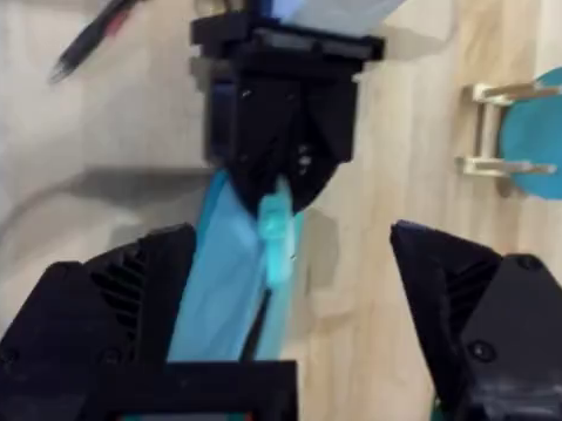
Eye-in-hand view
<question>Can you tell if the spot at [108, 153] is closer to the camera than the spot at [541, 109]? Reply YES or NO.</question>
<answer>YES</answer>
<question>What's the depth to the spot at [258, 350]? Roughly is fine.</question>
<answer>27 cm</answer>
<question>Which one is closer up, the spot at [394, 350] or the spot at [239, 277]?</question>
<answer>the spot at [239, 277]</answer>
